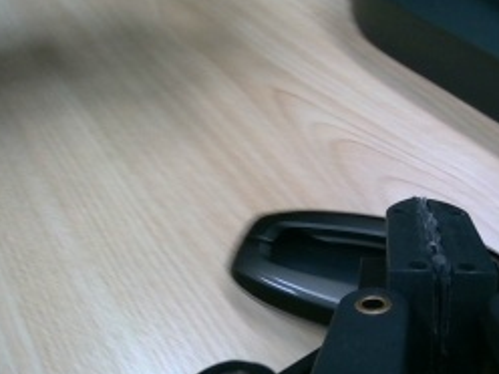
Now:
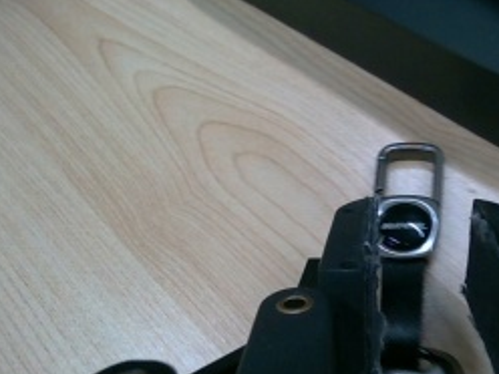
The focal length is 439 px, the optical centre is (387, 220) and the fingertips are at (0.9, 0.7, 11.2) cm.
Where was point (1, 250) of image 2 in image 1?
[194, 278]
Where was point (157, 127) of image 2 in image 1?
[338, 177]
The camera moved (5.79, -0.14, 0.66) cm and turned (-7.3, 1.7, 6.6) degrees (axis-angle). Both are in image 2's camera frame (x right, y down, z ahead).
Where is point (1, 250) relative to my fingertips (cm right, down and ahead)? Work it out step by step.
Same point in image 1: (194, 278)
Lens distortion: small
With the camera's turn undone = (194, 278) rotated by (7.3, -1.7, -6.6) degrees = (185, 245)
Shift in x = 185 − 1 = 184 px
Pixels from centre = 185 − 387 = -202 px
Depth = (focal length × move right − pixels from centre × move ahead) / shift = (439 × 5.79 − (-202) × 0.66) / 184 = (2541.81 − (-133.32)) / 184 = 2675.13 / 184 = 14.5 cm
Right of the camera ≈ -12.9 cm
Down from the camera ≈ 1.0 cm
Offset = (right, down, depth) − fingertips = (-12.9, 1.0, 14.5) − (0.9, 0.7, 11.2) = (-13.8, 0.3, 3.3) cm
Between the fingers? no
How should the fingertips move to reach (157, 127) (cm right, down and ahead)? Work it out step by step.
Same point in image 1: (338, 177)
Lens distortion: small
With the camera's turn undone = (338, 177) rotated by (7.3, -1.7, -6.6) degrees = (316, 126)
Shift in x = 316 − 157 = 159 px
Pixels from centre = 316 − 387 = -71 px
Depth = (focal length × move right − pixels from centre × move ahead) / shift = (439 × 5.79 − (-71) × 0.66) / 159 = (2541.81 − (-46.86)) / 159 = 2588.67 / 159 = 16.3 cm
Right of the camera = (x − centre x) × depth / focal length = (157 − 387) × 16.3 / 439 = -8.5 cm
Down from the camera = (y − centre y) × depth / focal length = (127 − 220) × 16.3 / 439 = -3.5 cm
Offset = (right, down, depth) − fingertips = (-8.5, -3.5, 16.3) − (0.9, 0.7, 11.2) = (-9.4, -4.2, 5.1) cm
Between the fingers? no
